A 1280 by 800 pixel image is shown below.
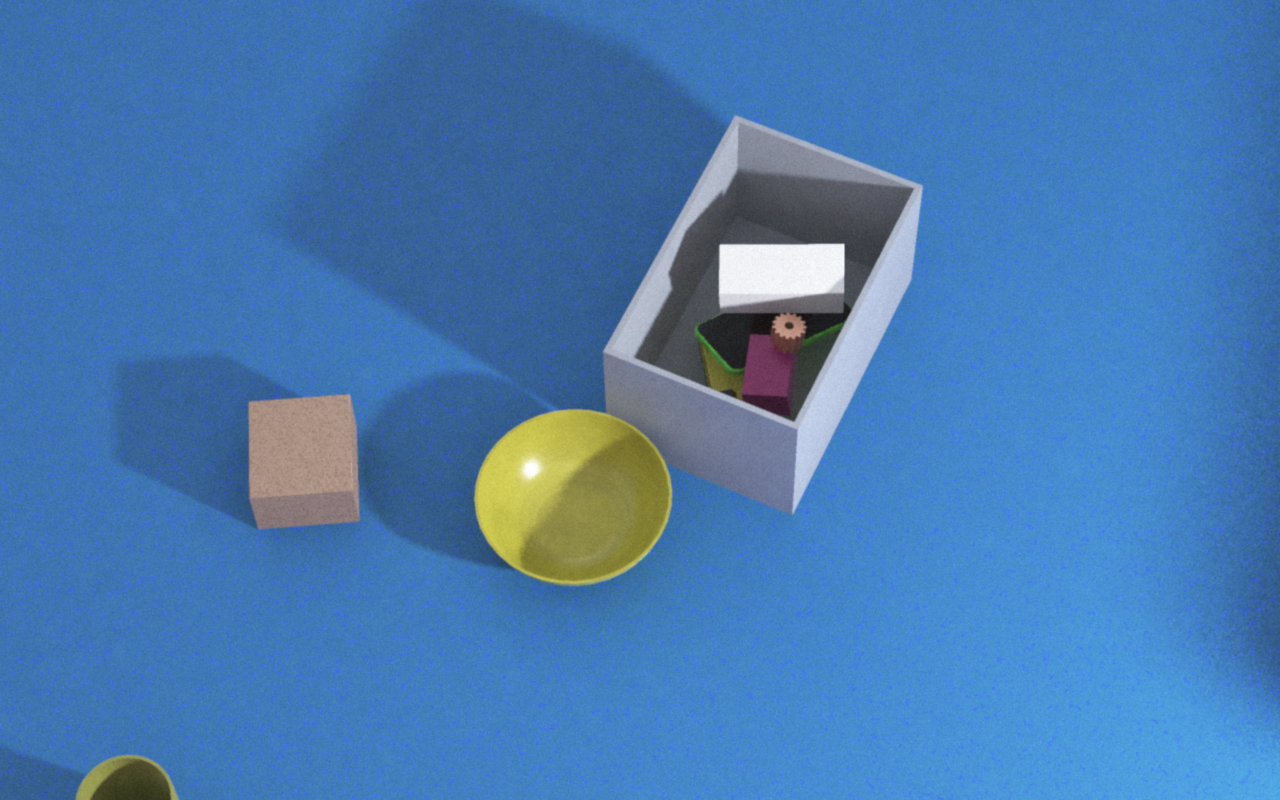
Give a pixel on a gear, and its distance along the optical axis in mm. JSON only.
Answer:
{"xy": [788, 333], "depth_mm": 2725}

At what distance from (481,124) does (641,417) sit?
1.449 feet

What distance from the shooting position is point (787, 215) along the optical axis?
2.901 m

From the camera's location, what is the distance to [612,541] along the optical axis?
275.7 centimetres

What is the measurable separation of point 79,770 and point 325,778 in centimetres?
23.1

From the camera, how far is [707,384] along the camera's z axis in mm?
2840

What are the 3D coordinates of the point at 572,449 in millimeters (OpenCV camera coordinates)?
(-66, 49, 2788)

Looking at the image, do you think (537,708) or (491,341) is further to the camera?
(491,341)

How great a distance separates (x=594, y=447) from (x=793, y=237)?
12.95 inches

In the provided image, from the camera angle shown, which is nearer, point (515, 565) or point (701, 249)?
point (515, 565)

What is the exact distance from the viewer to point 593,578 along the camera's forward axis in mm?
2712

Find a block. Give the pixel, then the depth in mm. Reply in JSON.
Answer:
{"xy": [769, 376], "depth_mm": 2734}

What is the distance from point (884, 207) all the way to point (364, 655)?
2.208ft

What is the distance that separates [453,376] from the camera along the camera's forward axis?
2.859 m

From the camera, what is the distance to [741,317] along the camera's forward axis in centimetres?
282.5

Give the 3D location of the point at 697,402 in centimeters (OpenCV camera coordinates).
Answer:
(5.4, 0.2, 267.0)

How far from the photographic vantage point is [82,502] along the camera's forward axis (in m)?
2.794

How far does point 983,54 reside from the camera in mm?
3048
